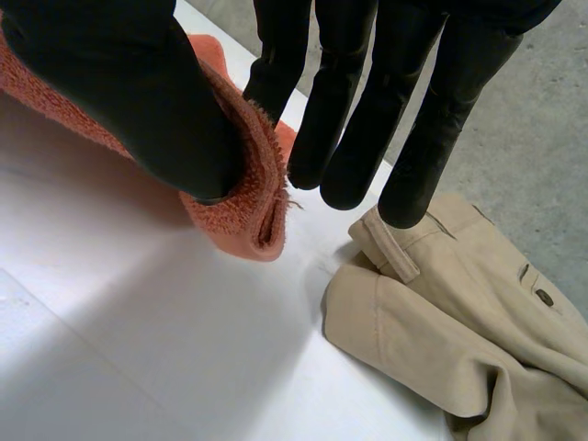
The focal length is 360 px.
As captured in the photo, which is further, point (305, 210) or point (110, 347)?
point (305, 210)

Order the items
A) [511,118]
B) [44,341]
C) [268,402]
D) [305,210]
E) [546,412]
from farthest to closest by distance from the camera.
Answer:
1. [511,118]
2. [305,210]
3. [546,412]
4. [268,402]
5. [44,341]

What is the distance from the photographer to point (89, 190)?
0.21 meters

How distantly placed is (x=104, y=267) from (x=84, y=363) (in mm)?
49

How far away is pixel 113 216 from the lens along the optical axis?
203mm

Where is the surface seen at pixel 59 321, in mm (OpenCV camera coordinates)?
(-96, 43, 149)

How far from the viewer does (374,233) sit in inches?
9.86

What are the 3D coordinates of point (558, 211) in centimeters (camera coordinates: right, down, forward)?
(41.3, -0.9, 55.3)

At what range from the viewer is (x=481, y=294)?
0.23 meters

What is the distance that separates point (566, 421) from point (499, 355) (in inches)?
2.23

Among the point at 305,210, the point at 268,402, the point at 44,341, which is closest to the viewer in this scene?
the point at 44,341

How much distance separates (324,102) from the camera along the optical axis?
136 mm

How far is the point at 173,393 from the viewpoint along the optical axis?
0.15m

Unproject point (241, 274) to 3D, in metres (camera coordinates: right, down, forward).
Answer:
(-0.031, 0.035, 0.226)

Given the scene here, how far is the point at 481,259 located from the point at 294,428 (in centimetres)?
16.5

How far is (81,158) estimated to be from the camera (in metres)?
0.22

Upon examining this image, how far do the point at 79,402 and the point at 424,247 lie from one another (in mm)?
203

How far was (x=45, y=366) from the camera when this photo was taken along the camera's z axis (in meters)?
0.14

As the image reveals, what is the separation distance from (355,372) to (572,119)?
0.51 metres

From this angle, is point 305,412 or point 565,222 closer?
point 305,412

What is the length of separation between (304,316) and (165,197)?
11.8 cm

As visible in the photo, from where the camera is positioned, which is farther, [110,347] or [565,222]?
[565,222]

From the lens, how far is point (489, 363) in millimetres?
187
